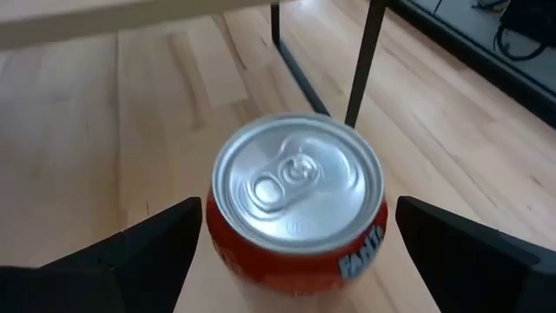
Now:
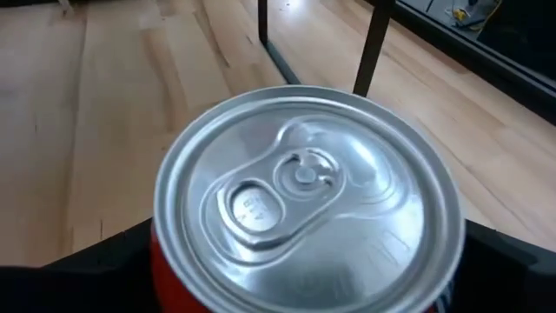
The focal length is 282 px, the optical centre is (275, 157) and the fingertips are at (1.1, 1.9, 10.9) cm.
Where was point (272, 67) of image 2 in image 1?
[284, 67]
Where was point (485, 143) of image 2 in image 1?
[472, 135]
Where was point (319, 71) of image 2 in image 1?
[327, 70]
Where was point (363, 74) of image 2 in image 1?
[359, 78]
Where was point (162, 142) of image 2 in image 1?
[191, 137]
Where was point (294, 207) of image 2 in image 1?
[289, 190]
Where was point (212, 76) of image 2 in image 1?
[231, 78]
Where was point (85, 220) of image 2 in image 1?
[134, 201]
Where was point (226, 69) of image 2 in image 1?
[243, 72]
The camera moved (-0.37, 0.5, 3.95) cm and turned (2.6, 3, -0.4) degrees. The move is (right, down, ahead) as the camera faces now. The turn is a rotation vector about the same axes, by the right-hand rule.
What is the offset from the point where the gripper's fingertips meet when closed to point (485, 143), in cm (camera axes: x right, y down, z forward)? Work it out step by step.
Same point in image 1: (472, 135)
Lens distortion: small
Corrected for the turn = (472, 135) rotated by (-2.6, -3, 0.4) degrees = (450, 150)
Parallax in x = 450 - 485 = -35 px
Pixels from centre = 450 - 275 = 175 px
Depth = (focal length * move right - pixels from centre * move ahead) / parallax = (282 * (-0.37) - 175 * 3.95) / (-35) = (-104.34 - 691.25) / (-35) = -795.59 / (-35) = 22.7 cm
Right of the camera: about 17.1 cm
Down from the camera: about -1.1 cm
Offset = (right, down, depth) - fingertips = (17.1, -1.1, 22.7) - (1.1, 1.9, 10.9) = (16.0, -3.0, 11.8) cm
Between the fingers? no
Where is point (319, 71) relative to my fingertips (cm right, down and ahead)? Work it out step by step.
Same point in image 1: (327, 70)
Lens distortion: small
Corrected for the turn = (327, 70) rotated by (-2.6, -3, 0.4) degrees = (312, 85)
Parallax in y = 85 - 71 = 14 px
Pixels from centre = 85 - 157 = -72 px
Depth = (focal length * move down - pixels from centre * move ahead) / parallax = (282 * 0.5 - (-72) * 3.95) / 14 = (141 - (-284.4)) / 14 = 425.4 / 14 = 30.4 cm
Right of the camera = (x - centre x) * depth / focal length = (319 - 275) * 30.4 / 282 = 4.7 cm
Down from the camera = (y - centre y) * depth / focal length = (71 - 157) * 30.4 / 282 = -9.3 cm
Offset = (right, down, depth) - fingertips = (4.7, -9.3, 30.4) - (1.1, 1.9, 10.9) = (3.6, -11.2, 19.5) cm
Between the fingers? no
